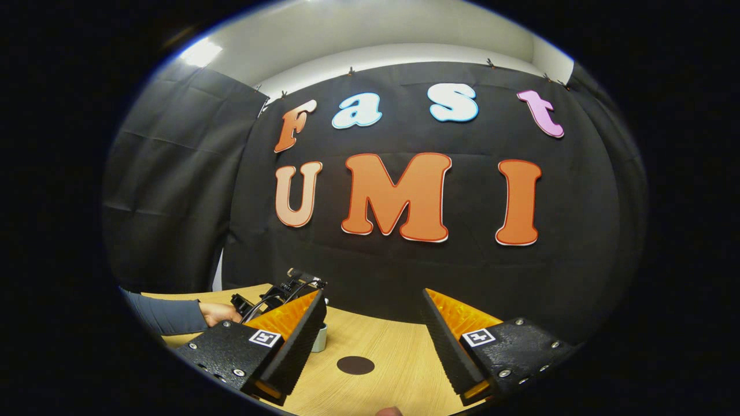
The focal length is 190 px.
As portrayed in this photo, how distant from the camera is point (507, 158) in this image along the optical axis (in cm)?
43.4

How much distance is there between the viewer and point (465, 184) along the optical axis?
1.587 ft

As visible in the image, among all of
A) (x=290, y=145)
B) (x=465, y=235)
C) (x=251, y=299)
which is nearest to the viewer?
(x=465, y=235)

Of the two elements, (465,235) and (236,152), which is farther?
(236,152)

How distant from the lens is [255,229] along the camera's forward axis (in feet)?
2.62

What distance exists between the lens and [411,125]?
56.4 centimetres

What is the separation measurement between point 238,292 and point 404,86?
1.26 meters

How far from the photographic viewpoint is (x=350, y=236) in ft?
2.02

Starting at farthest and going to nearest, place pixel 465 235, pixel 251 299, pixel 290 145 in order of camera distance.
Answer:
pixel 290 145, pixel 251 299, pixel 465 235

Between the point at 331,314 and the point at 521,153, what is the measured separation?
0.90 meters

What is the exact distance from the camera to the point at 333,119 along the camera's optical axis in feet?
2.32

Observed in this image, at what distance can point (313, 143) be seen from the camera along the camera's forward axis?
72.7 cm

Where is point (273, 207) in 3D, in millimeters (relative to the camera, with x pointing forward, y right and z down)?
(792, -477, -30)

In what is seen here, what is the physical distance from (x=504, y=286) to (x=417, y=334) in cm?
31.9

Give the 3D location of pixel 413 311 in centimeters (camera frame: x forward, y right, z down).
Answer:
(52.8, 13.4, 37.2)

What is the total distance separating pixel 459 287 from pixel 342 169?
0.59 metres

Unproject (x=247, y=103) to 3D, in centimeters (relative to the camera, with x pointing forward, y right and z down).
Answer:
(78.2, -82.0, -81.3)

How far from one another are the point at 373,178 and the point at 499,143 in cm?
44.0

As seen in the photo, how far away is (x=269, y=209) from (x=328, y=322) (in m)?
0.63

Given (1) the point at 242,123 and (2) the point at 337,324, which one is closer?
(2) the point at 337,324

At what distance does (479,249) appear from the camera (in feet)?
1.51

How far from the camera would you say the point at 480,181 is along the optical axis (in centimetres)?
46.7

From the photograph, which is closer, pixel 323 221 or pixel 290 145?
pixel 323 221
